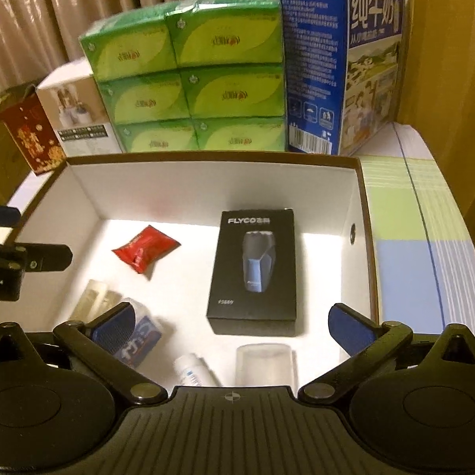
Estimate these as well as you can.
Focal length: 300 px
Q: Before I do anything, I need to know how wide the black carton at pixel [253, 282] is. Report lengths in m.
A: 0.08 meters.
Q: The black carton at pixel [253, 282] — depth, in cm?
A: 26 centimeters.
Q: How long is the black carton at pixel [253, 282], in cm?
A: 13 centimeters.
